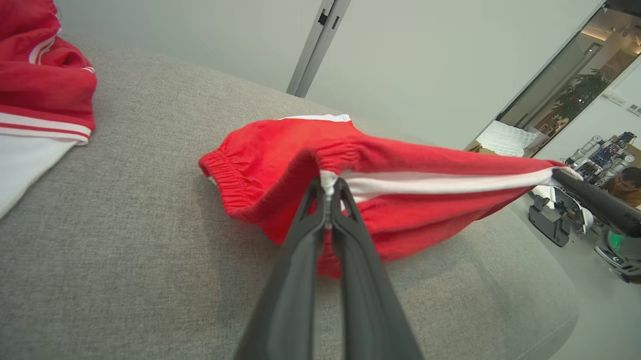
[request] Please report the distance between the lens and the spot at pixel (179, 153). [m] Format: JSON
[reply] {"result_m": 0.20}
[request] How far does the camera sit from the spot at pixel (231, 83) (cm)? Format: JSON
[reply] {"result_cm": 35}
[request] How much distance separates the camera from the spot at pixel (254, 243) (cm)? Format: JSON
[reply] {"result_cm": 18}
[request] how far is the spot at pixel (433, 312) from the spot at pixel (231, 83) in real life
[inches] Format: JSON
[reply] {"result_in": 15}
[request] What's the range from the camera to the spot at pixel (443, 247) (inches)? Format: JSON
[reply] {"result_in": 11}
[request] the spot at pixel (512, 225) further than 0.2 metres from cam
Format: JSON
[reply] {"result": true}
